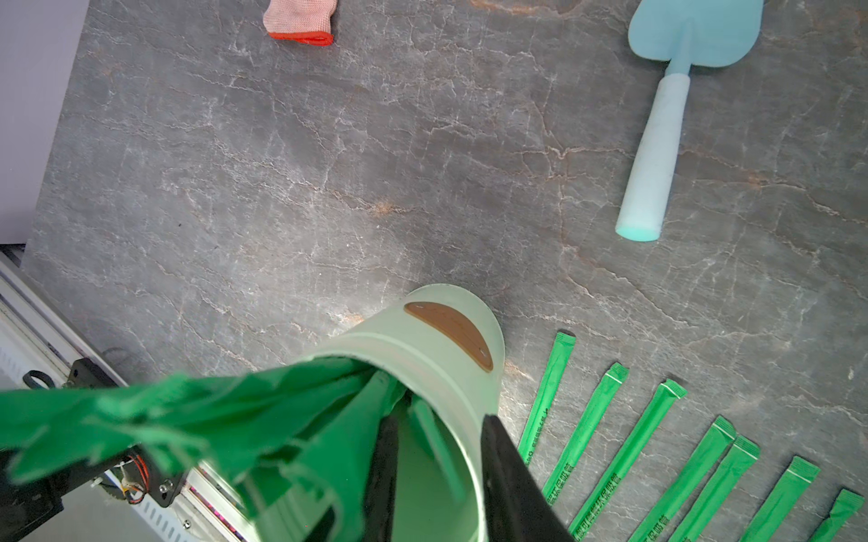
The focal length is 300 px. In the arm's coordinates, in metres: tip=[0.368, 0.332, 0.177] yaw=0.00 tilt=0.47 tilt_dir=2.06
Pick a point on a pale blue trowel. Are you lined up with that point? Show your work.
Pale blue trowel: pixel (703, 32)
Where the gripper would land: (483, 317)
Offset right in the picture ≈ 0.141 m
Offset up in the picture ≈ 0.185 m
Picture right, in the arm's axes = (cos(yaw), sin(yaw)) = (cos(0.00), sin(0.00)) = (1.000, 0.000)
Picture up, in the arm's axes = (-sin(yaw), cos(yaw)) = (0.000, 1.000)
Move = offset right × picture right + offset up × picture up = 0.141 × (1.000, 0.000) + 0.185 × (0.000, 1.000) = (0.141, 0.185) m
Target = tip + move = (0.368, 0.332) + (0.141, 0.185) = (0.509, 0.517) m
Distance to move = √(0.141² + 0.185²) = 0.233 m
Lined up (within 0.02 m)? 0.233 ≥ 0.02, so no
